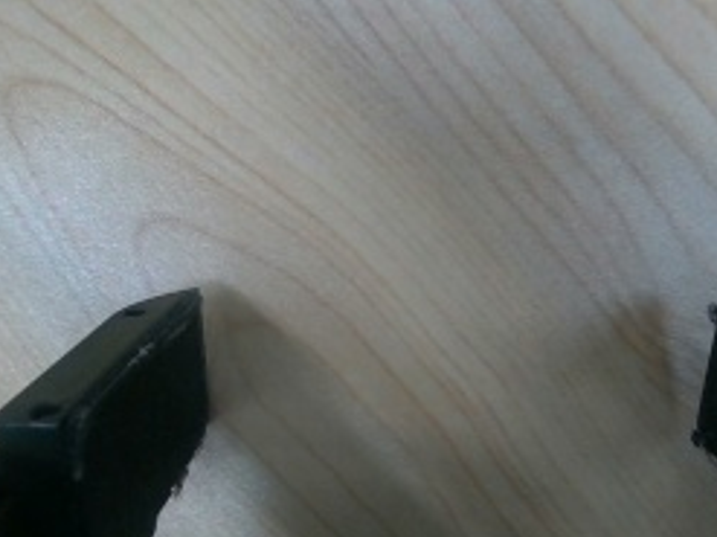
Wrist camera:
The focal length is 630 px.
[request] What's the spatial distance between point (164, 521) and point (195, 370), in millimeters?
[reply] The distance is about 34 millimeters.
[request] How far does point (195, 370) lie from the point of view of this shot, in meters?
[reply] It's about 0.085 meters away.
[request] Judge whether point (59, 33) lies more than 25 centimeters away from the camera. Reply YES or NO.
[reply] NO
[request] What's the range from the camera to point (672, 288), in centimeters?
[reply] The camera is 10.3 centimeters from point (672, 288).
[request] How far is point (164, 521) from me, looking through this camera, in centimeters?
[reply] The depth is 10.2 centimeters.
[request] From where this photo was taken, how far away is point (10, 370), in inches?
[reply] Point (10, 370) sits about 4.0 inches away.
